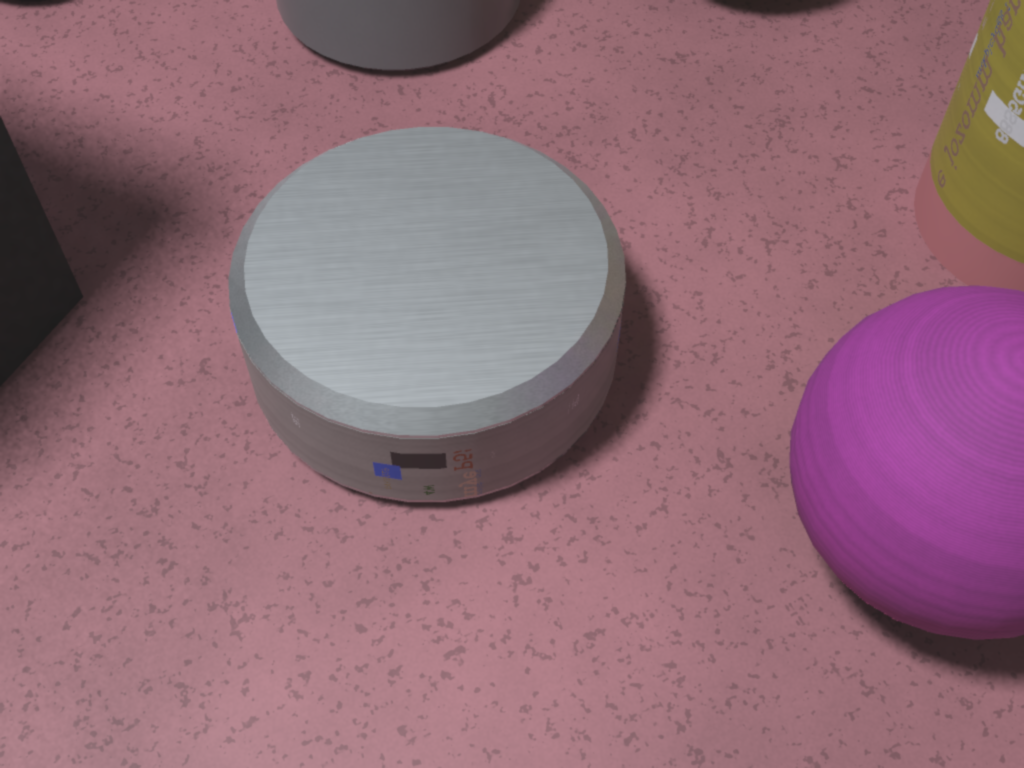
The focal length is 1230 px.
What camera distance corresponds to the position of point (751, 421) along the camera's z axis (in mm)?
280

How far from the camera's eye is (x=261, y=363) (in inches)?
9.82

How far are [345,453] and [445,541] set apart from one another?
3.0cm

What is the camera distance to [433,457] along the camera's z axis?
0.248 metres

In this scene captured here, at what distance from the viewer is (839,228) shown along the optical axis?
1.025 ft

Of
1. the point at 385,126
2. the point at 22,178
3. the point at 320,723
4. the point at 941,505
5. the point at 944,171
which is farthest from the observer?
the point at 385,126

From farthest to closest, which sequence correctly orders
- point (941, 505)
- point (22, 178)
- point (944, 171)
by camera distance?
point (944, 171)
point (22, 178)
point (941, 505)

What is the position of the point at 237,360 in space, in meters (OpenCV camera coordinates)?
(-0.064, -0.005, 0.289)

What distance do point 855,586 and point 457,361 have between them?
87 millimetres

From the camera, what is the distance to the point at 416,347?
0.248 metres

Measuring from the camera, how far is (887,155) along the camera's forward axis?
1.072 feet

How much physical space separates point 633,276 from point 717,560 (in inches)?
3.08

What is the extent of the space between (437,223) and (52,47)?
6.05 inches

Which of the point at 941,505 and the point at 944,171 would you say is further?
the point at 944,171

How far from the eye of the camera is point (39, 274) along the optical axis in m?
0.279

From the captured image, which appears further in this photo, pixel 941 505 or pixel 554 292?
pixel 554 292

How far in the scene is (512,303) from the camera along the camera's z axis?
0.834 feet

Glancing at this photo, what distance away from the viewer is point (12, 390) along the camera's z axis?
0.931ft

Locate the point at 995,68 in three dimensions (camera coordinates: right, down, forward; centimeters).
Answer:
(10.4, -6.8, 26.4)

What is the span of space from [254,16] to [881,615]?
23.9 centimetres

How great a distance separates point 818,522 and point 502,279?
81mm

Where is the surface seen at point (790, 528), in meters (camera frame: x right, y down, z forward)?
(0.060, 0.031, 0.264)
